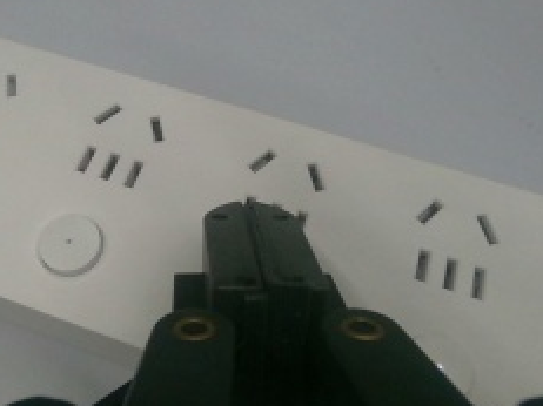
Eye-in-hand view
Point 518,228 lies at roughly one hundred thirty-two millimetres from the camera.
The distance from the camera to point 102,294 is one hundred nine millimetres.
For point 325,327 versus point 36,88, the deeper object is point 36,88.
